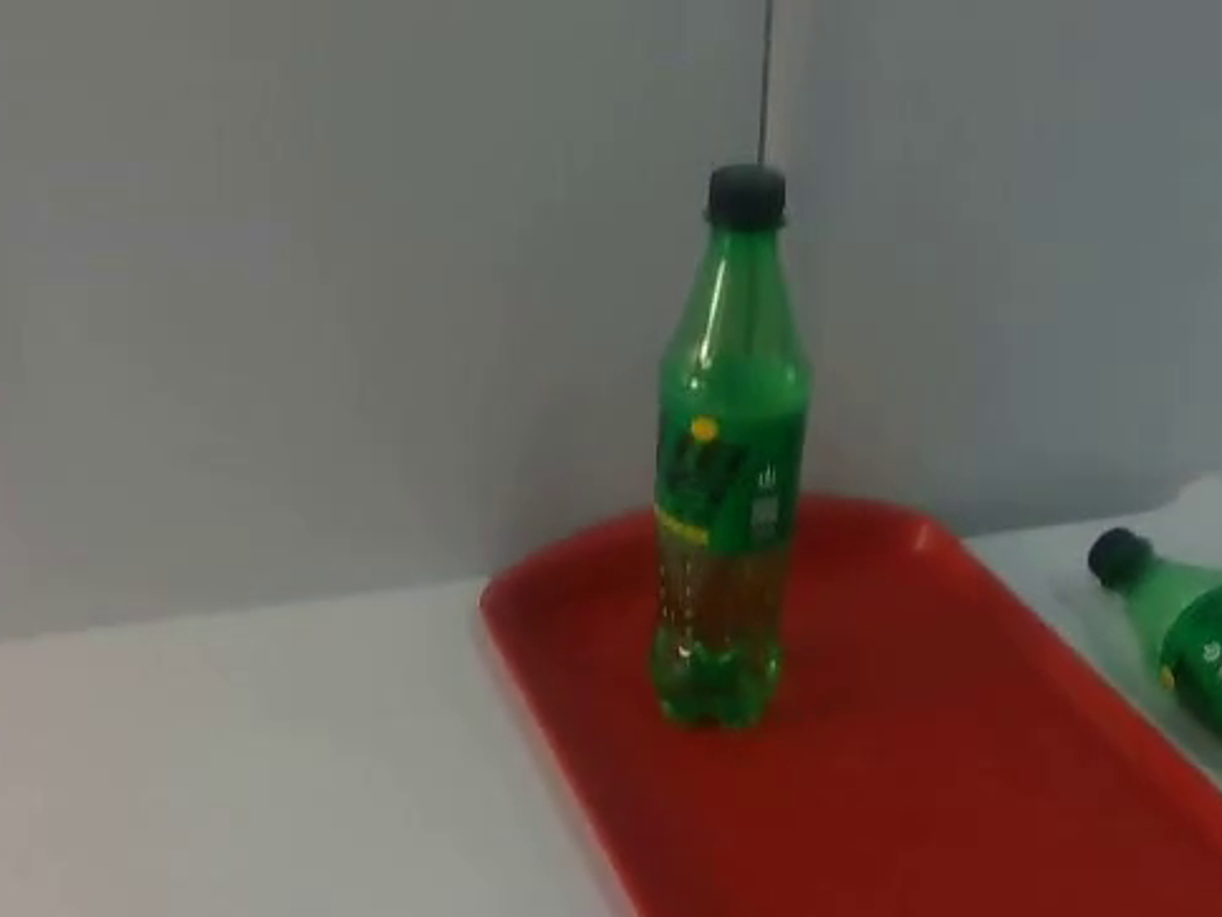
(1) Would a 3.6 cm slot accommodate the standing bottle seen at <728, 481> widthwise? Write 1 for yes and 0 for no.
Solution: 0
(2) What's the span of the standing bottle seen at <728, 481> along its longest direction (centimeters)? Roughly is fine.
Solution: I make the standing bottle seen at <728, 481> about 24 cm.
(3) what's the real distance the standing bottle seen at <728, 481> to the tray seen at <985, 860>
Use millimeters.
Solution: It's about 183 mm.
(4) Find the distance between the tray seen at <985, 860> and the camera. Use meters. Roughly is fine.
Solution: Depth: 0.62 m.
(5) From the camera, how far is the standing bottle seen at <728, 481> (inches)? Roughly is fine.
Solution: Approximately 24 in.
